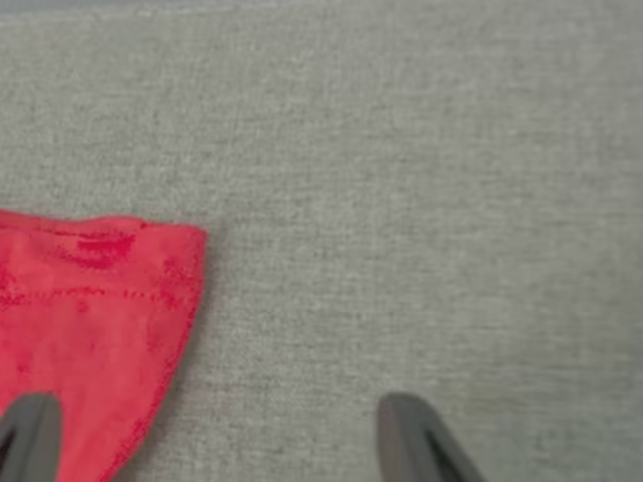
Operator: how far is pixel column 264, row 218 from pixel column 242, row 193 in real life
Robot: It's about 0.9 cm.
Operator: What is the distance between the camera and pixel column 642, row 422?
Robot: Close to 16.2 cm.
Operator: Tell which is farther away: pixel column 278, row 133 or pixel column 588, row 466.
Robot: That would be pixel column 278, row 133.
Operator: What is the depth value of pixel column 488, row 160?
Robot: Roughly 19.6 cm from the viewpoint.
